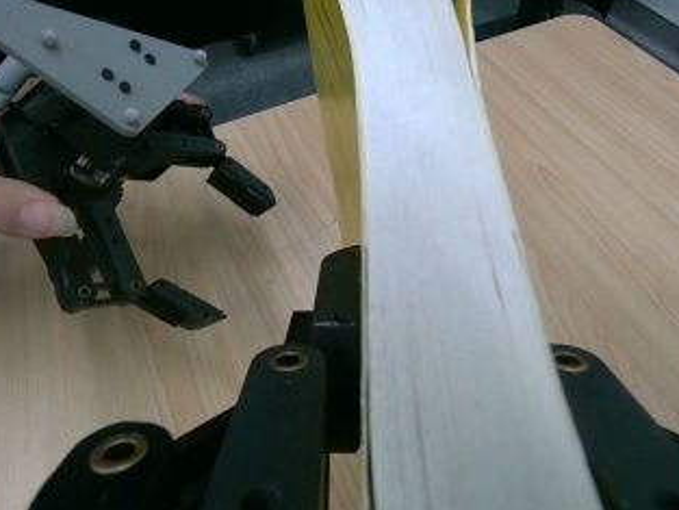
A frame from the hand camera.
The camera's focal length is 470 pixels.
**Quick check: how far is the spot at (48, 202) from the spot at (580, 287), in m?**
0.292 metres

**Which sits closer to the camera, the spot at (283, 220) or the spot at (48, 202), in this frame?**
The spot at (48, 202)

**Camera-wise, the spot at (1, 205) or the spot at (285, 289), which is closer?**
The spot at (1, 205)

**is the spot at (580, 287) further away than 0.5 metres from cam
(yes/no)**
No

